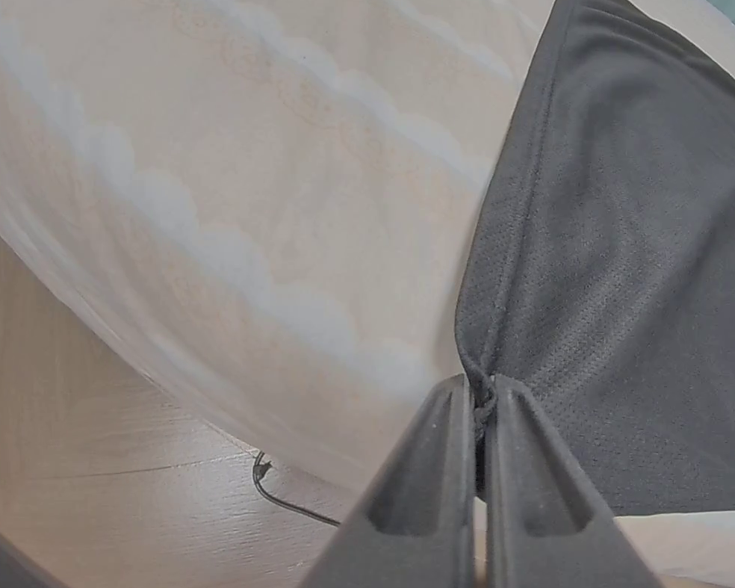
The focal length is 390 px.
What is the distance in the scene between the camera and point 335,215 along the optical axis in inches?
4.62

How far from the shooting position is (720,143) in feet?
0.63

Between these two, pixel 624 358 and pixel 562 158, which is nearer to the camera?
pixel 624 358

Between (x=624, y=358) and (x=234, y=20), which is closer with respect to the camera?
(x=624, y=358)

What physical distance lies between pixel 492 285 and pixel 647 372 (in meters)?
0.06

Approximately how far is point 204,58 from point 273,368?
0.11 metres

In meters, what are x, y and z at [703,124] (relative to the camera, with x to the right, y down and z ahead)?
(0.249, -0.116, 0.199)

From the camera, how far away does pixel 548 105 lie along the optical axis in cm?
15.7

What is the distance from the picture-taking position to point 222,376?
5.64 inches

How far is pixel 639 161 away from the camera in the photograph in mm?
147

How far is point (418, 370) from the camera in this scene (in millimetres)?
112

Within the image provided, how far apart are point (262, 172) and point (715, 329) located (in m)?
0.18

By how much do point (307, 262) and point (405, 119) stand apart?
0.217 ft

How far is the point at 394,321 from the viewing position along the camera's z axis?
0.370ft

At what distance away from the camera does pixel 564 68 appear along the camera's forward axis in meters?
0.17

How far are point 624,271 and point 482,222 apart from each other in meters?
0.06

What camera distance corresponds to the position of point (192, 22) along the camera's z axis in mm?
125

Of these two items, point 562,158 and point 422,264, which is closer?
point 422,264

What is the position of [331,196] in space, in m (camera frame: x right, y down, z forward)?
(-0.012, -0.029, 0.119)

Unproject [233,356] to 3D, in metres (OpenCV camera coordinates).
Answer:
(-0.044, 0.021, 0.131)

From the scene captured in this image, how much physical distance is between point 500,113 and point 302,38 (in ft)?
0.30
